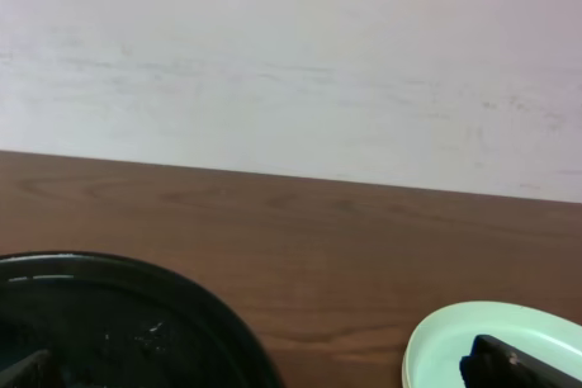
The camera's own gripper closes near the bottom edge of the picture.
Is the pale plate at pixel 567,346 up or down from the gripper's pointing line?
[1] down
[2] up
1

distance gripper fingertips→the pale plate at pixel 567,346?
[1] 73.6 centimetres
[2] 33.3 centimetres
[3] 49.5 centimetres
2

